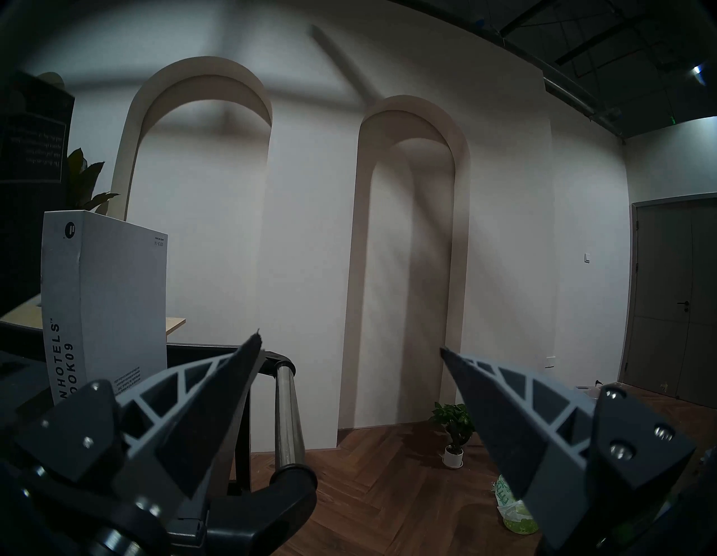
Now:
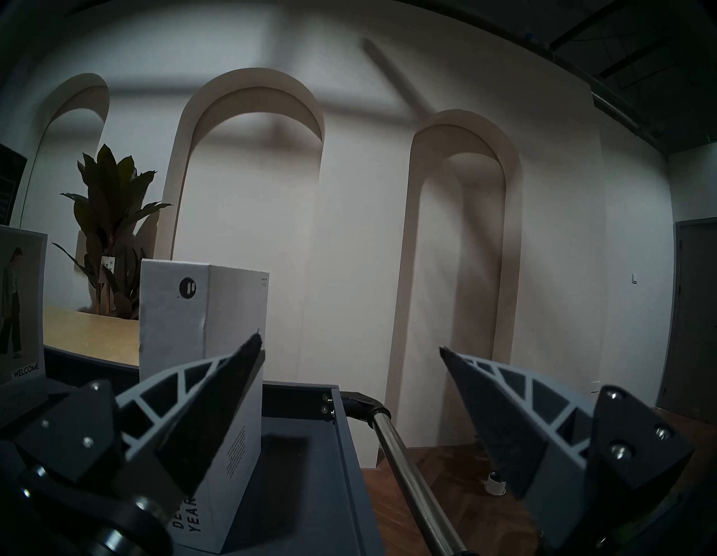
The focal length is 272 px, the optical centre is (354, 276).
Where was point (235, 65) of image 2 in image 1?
[183, 55]
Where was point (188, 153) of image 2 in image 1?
[137, 143]
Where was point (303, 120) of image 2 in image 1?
[252, 107]
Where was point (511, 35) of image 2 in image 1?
[463, 23]
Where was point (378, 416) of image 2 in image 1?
[281, 370]
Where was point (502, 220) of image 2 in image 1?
[451, 204]
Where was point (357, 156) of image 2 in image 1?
[305, 141]
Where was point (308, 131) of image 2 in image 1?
[258, 118]
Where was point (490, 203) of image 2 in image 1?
[440, 188]
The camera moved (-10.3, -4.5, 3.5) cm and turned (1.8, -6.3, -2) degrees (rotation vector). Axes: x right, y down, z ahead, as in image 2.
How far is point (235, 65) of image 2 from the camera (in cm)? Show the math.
In image 1: (183, 55)
Lens distortion: too large to triangulate
Depth ≈ 139.3 cm
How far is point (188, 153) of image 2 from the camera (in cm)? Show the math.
In image 1: (137, 143)
Lens distortion: too large to triangulate
Depth ≈ 150.8 cm
